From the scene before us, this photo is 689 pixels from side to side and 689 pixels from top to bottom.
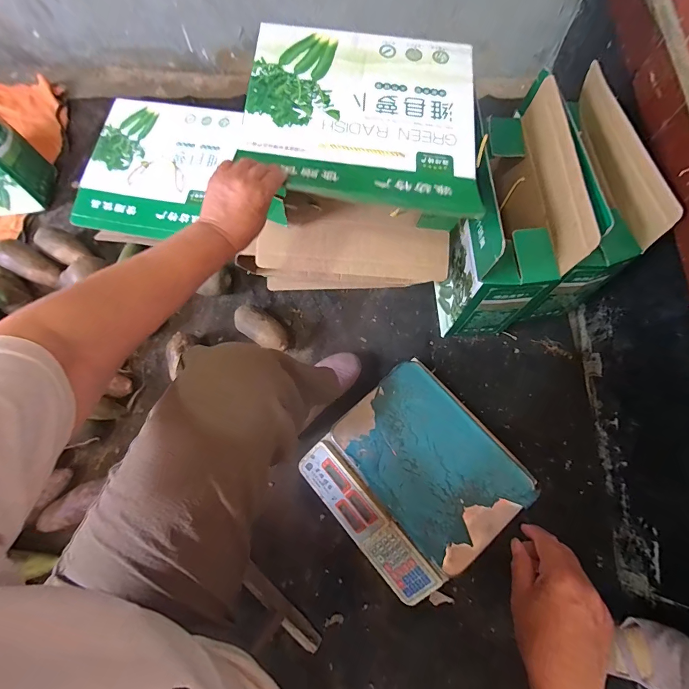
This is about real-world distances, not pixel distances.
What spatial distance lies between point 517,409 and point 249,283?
26.57 inches

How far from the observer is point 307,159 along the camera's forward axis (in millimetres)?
519

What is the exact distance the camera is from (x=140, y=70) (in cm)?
107.0

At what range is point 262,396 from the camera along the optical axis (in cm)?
34.2

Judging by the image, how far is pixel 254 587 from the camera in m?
0.627

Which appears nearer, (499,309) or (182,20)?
(499,309)

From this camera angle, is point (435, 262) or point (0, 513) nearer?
point (0, 513)

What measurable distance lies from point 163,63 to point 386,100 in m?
0.911

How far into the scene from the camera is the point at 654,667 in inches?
20.75

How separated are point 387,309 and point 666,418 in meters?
0.541

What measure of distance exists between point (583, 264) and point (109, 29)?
1336 mm

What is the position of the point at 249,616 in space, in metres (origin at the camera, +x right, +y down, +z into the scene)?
(-0.158, 0.454, 0.611)

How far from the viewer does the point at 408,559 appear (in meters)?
0.646

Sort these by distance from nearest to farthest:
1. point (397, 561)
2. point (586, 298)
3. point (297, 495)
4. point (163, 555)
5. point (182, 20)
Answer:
point (163, 555), point (397, 561), point (297, 495), point (586, 298), point (182, 20)

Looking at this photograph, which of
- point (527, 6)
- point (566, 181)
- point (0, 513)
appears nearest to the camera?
point (0, 513)

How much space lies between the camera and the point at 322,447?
27.62 inches

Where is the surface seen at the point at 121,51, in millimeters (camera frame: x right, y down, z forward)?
(-655, -860, 1071)

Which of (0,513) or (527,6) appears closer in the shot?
(0,513)

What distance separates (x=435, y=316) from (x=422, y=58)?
486mm

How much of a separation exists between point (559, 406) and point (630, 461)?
153 millimetres

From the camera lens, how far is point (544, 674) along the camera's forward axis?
0.913 feet

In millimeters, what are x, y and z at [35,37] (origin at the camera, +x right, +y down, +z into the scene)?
(-872, -867, 1032)

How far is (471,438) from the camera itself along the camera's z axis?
26.41 inches
